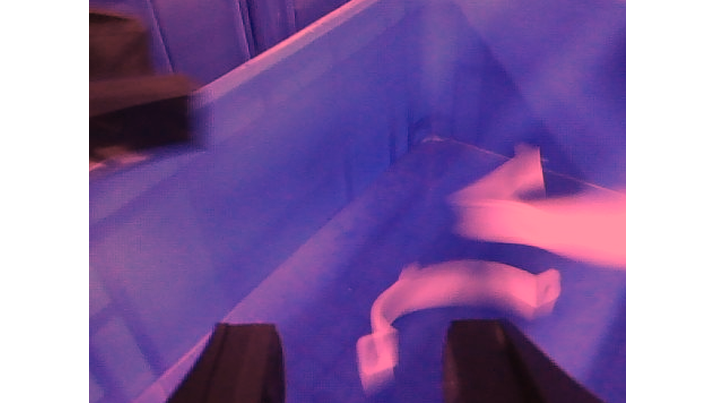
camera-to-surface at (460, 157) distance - 0.518m
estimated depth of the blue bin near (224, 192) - 0.351m
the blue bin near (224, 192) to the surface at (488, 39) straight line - 0.252m
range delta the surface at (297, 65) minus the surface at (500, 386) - 0.279m
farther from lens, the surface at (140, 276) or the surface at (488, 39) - the surface at (488, 39)
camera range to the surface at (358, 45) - 0.419m
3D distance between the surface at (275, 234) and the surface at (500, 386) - 0.328m
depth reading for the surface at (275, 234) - 0.409m
